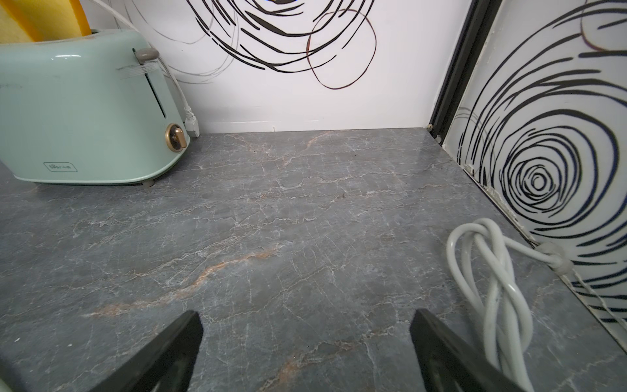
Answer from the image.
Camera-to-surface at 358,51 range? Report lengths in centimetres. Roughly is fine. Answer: 39
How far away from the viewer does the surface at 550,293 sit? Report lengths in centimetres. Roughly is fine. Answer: 19
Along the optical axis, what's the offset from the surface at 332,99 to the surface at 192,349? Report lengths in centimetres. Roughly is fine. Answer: -35
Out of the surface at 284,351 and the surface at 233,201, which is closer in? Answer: surface at 284,351
